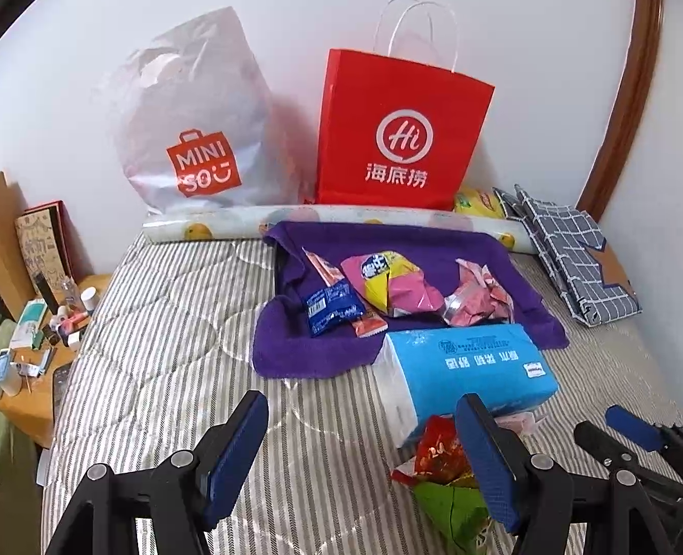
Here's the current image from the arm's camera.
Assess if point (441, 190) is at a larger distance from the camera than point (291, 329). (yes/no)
yes
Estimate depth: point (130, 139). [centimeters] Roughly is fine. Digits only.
33
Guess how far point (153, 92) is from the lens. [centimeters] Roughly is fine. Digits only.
28
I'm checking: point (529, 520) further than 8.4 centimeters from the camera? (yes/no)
no
